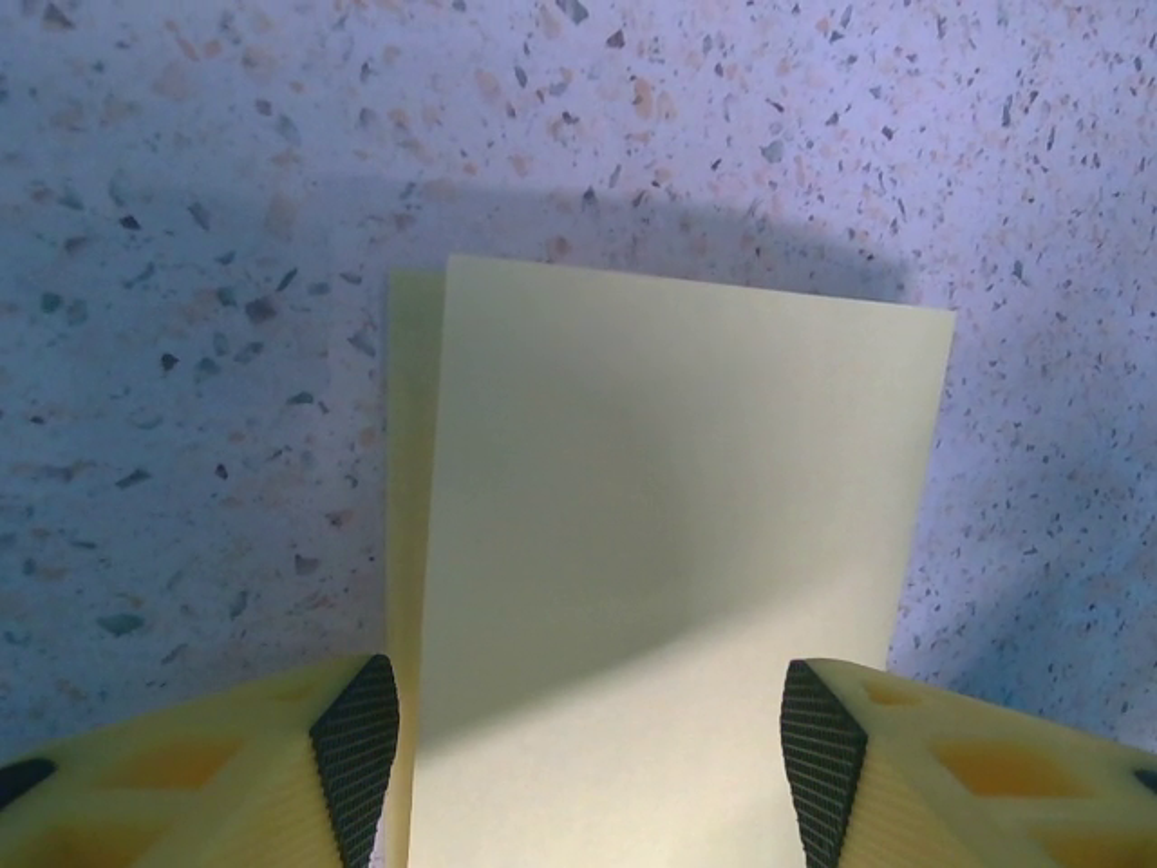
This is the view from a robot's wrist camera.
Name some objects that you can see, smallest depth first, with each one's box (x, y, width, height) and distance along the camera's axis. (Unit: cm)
1. yellow paper sheet: [383, 273, 62, 595]; 9.3 cm
2. yellow paper sheet: [409, 257, 544, 611]; 11.0 cm

